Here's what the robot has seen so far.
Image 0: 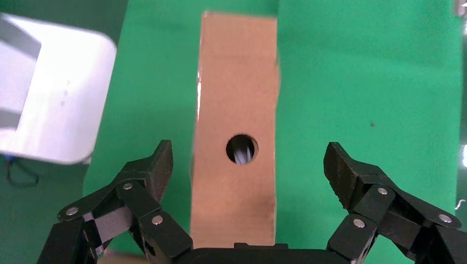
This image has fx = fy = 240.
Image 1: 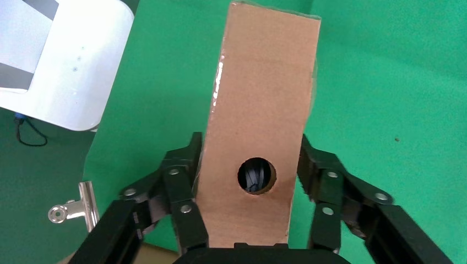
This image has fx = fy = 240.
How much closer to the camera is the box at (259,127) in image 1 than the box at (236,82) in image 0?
3.0 centimetres.

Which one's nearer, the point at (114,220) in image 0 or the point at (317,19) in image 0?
The point at (114,220) in image 0.

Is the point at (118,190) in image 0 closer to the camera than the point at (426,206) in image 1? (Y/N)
Y.

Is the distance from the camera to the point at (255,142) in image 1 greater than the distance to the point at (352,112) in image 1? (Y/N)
N.

